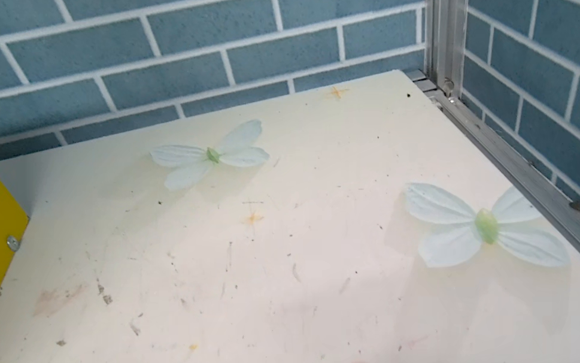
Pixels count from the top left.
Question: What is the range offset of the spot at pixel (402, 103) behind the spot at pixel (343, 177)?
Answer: Something like 7.6 centimeters.

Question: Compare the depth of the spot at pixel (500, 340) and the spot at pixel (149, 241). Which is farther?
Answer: The farther one is the spot at pixel (149, 241).

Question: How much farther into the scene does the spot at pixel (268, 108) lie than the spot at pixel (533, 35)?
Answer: 10.2 centimeters more distance.

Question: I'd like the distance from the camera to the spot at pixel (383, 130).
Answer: The depth is 35.9 centimeters.

